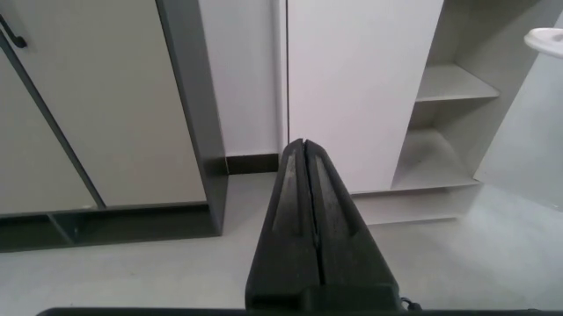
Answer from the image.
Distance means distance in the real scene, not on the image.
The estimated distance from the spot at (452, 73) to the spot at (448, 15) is 14.3 centimetres.
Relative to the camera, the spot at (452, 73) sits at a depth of 68.1 centimetres.
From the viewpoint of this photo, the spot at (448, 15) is 68.8 centimetres away.
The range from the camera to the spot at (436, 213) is 74.7 centimetres.
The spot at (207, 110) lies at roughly 68.1 centimetres from the camera.
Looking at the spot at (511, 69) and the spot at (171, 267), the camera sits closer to the spot at (511, 69).
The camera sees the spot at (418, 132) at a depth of 83.3 centimetres.
